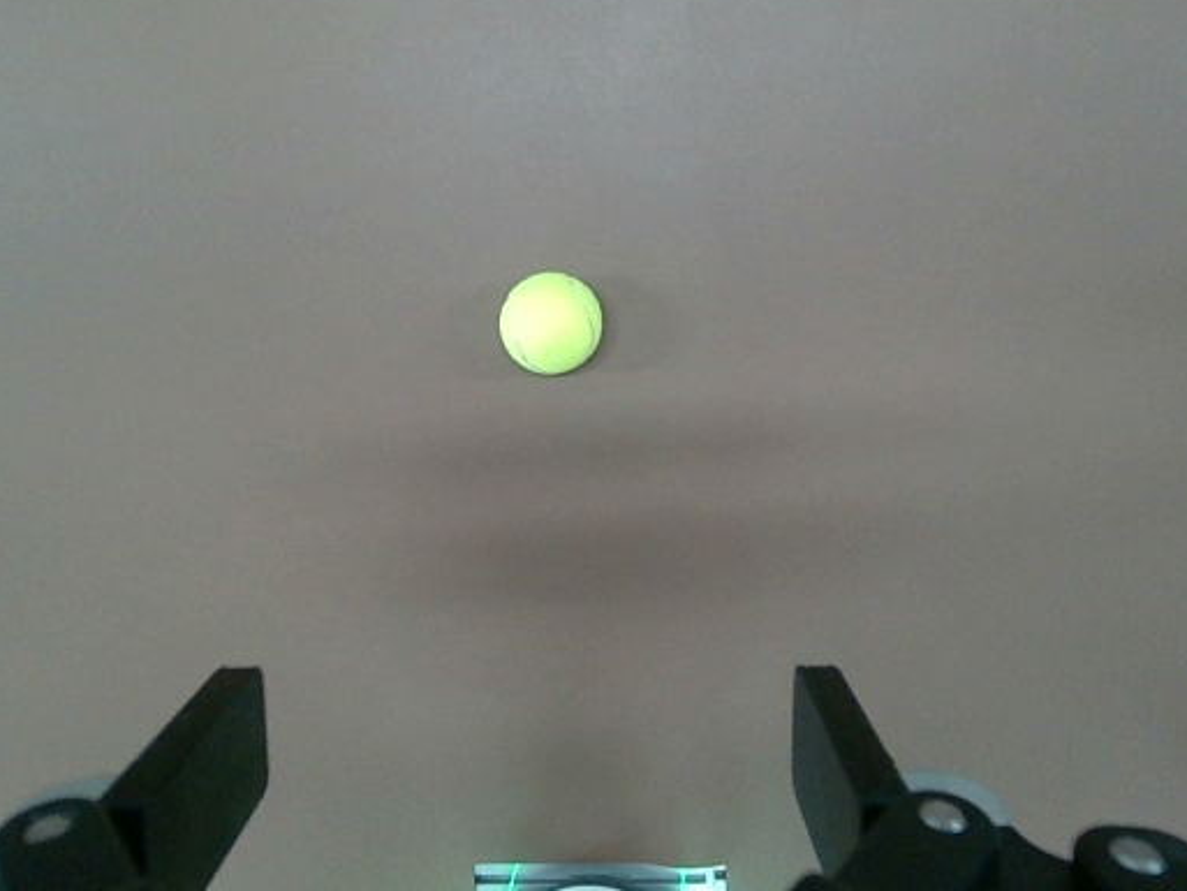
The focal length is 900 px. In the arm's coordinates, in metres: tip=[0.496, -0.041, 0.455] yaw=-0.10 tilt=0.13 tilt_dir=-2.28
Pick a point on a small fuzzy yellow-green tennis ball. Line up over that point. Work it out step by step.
Small fuzzy yellow-green tennis ball: pixel (549, 313)
Spot straight below the gripper: (623, 309)
Gap right in the image ≈ -0.046 m
Gap up in the image ≈ 0.004 m
Image right, in the arm's axes = (cos(yaw), sin(yaw)) = (cos(-0.10), sin(-0.10)) = (0.995, -0.100)
Image up, in the arm's axes = (-sin(yaw), cos(yaw)) = (0.100, 0.995)
Move = gap right × image right + gap up × image up = -0.046 × (0.995, -0.100) + 0.004 × (0.100, 0.995) = (-0.045, 0.009) m
Target = tip + move = (0.496, -0.041) + (-0.045, 0.009) = (0.451, -0.032) m
Length of the move = √((-0.045)² + 0.009²) = 0.046 m
Lined up already (within 0.02 m)? 0.046 ≥ 0.02, so no
